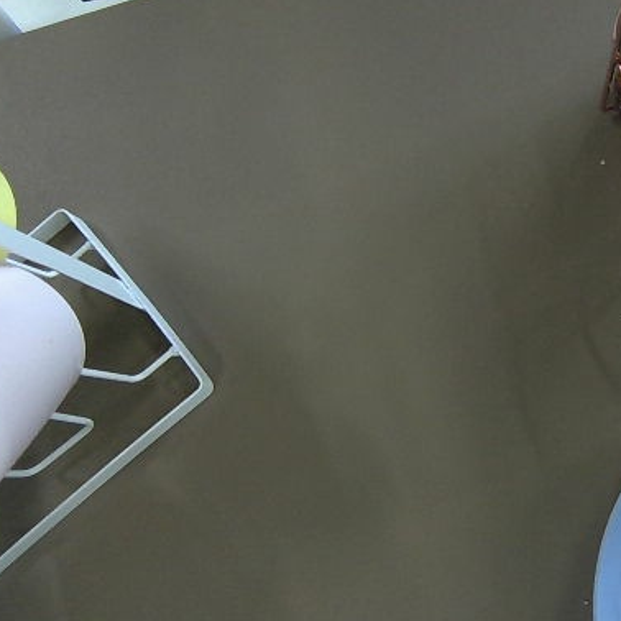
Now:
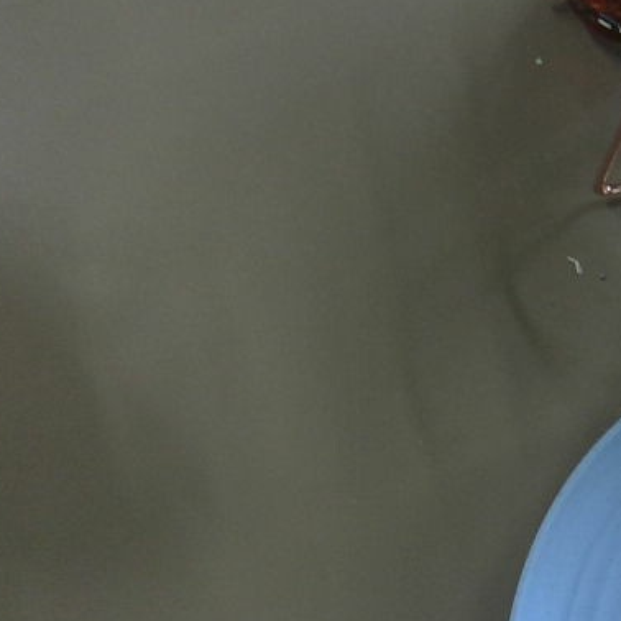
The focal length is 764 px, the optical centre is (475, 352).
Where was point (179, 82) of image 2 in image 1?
[348, 197]
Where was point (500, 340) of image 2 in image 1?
[582, 374]
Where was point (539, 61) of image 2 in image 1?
[602, 162]
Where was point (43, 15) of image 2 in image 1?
[249, 152]
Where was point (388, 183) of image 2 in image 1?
[498, 263]
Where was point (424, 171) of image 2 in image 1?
[523, 253]
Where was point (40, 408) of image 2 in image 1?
[275, 432]
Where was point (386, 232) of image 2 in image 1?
[499, 299]
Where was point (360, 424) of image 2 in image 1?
[488, 436]
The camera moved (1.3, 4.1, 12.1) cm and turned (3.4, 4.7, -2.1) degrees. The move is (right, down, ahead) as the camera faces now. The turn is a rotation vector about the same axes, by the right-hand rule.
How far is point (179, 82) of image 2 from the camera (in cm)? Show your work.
Match in image 1: (348, 197)
Lens distortion: small
Corrected for the turn = (348, 197) rotated by (-3.4, -4.7, 2.1) degrees = (289, 236)
Disparity in y = 236 - 82 = 154 px
Pixels from centre = 236 - 352 = -116 px
Depth = (focal length · move down - pixels from centre · move ahead) / disparity = (764 · 4.1 - (-116) · 12.1) / 154 = (3132.4 - (-1403.6)) / 154 = 4536 / 154 = 29.5 cm
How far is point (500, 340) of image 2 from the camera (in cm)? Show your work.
Match in image 1: (582, 374)
Lens distortion: small
Corrected for the turn = (582, 374) rotated by (-3.4, -4.7, 2.1) degrees = (517, 422)
Disparity in y = 422 - 340 = 82 px
Pixels from centre = 422 - 352 = 70 px
Depth = (focal length · move down - pixels from centre · move ahead) / disparity = (764 · 4.1 - 70 · 12.1) / 82 = (3132.4 - 847) / 82 = 2285.4 / 82 = 27.9 cm
